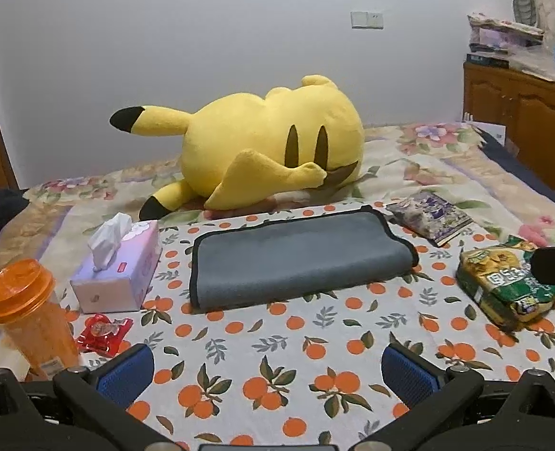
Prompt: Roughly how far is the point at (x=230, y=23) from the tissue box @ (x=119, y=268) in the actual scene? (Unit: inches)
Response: 59.1 inches.

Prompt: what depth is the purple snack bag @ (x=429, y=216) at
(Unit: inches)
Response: 21.5 inches.

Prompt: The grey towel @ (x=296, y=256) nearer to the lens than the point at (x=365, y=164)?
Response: Yes.

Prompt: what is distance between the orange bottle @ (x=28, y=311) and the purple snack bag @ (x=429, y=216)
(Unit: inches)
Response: 22.2 inches.

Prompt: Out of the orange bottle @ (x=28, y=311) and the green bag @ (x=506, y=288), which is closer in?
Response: The orange bottle.

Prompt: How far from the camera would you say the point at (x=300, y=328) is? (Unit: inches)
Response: 15.4 inches.

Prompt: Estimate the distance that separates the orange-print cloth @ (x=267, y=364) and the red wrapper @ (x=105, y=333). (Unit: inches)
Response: 8.0 inches.

